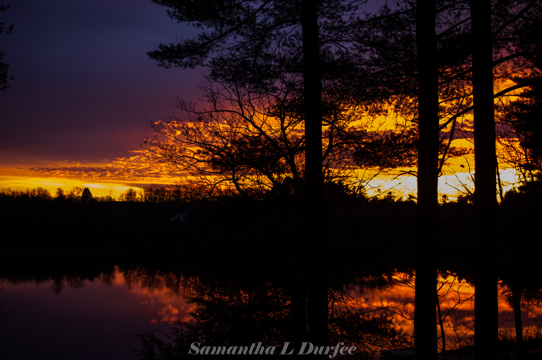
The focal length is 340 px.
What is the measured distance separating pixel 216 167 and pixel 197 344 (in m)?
4.52

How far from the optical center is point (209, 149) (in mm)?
7965

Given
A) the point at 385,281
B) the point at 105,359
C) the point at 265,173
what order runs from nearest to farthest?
1. the point at 265,173
2. the point at 385,281
3. the point at 105,359

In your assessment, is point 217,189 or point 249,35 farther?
point 217,189

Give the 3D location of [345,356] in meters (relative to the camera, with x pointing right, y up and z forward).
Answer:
(1.99, -4.74, 9.21)

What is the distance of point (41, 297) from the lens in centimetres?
3120

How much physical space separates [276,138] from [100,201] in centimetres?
7508

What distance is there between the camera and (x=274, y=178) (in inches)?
329

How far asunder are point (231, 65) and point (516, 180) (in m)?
7.67

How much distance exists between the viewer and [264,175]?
28.1 ft

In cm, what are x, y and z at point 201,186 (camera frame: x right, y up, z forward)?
(-177, -17, 866)

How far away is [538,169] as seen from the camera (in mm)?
7996

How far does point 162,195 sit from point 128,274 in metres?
31.0

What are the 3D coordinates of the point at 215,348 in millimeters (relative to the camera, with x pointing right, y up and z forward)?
(-1305, -3997, 8117)

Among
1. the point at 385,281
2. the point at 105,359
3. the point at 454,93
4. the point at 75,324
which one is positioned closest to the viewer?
the point at 454,93

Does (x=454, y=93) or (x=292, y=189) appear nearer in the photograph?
(x=454, y=93)

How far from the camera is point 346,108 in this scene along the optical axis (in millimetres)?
7449

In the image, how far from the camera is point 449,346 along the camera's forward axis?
1565 centimetres

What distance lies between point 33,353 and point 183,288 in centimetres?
1665

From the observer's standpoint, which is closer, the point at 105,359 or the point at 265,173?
the point at 265,173

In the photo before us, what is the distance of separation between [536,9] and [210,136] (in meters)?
6.99

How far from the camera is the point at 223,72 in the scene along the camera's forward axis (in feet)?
22.9

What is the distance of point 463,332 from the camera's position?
1537 centimetres
